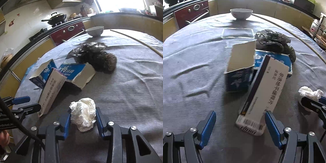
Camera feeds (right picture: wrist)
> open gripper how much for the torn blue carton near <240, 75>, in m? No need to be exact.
0.03 metres
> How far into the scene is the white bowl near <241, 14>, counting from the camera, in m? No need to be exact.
0.31 metres
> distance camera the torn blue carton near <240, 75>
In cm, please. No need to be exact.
11 centimetres
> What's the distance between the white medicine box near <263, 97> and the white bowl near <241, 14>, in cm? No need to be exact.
41 centimetres
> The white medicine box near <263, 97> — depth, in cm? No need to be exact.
12 centimetres
